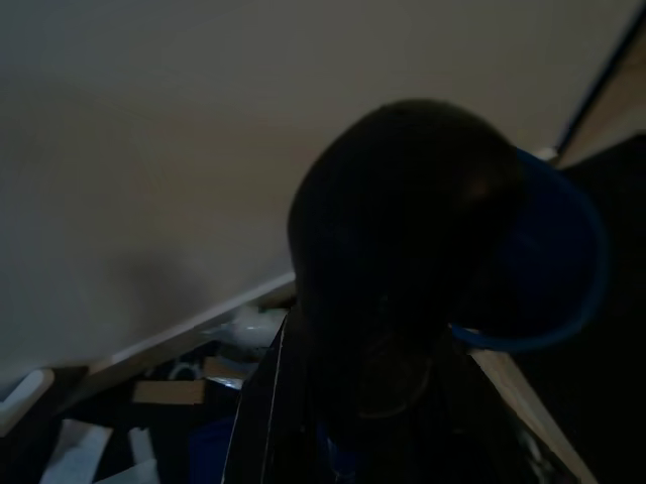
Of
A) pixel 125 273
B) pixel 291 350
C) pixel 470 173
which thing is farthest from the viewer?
pixel 125 273

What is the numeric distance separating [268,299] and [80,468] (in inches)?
16.20

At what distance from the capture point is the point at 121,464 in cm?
67.7

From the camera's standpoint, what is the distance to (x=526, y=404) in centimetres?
64.1

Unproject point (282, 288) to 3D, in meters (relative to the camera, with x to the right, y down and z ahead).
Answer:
(-0.072, 0.093, 0.723)

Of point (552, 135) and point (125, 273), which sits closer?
point (125, 273)

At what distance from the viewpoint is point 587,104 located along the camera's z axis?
0.707 metres

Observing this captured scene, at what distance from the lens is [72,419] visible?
2.335ft

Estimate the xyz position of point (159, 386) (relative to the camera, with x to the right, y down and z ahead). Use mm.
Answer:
(-291, 269, 728)

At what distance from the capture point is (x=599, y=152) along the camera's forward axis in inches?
32.87

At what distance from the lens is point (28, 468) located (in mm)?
680

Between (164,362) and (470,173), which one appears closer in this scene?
(470,173)

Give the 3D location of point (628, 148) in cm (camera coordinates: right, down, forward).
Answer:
(61.8, -17.8, 82.6)

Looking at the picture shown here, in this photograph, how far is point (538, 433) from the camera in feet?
2.036

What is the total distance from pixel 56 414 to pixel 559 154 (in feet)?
3.455

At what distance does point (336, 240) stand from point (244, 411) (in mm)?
31

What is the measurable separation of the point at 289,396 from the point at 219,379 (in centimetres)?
71.4

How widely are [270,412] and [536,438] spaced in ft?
2.313

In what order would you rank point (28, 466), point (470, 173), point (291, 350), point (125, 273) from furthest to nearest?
1. point (28, 466)
2. point (125, 273)
3. point (291, 350)
4. point (470, 173)

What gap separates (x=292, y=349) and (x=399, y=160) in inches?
1.55

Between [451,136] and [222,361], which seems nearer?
[451,136]

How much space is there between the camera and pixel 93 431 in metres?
0.700

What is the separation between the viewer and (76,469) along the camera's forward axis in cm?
67.3
